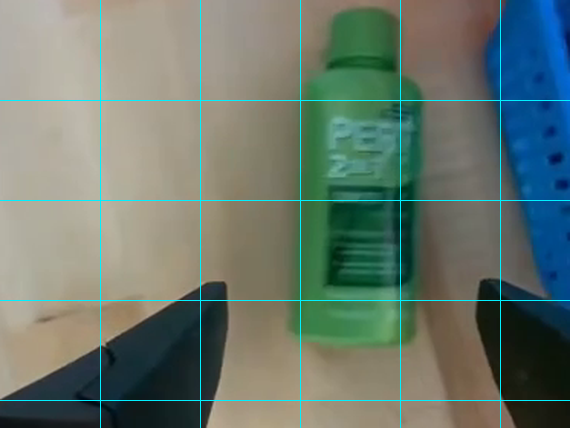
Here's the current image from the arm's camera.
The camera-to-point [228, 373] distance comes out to 16.2 cm.
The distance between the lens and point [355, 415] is 16.3 cm.
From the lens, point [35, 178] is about 16.1 cm away.
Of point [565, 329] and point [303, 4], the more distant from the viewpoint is point [303, 4].
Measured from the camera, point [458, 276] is 16.5 cm away.
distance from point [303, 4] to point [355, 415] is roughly 13.8 cm
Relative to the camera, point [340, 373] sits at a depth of 16.3 cm.
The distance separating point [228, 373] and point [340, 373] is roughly 3.7 cm.
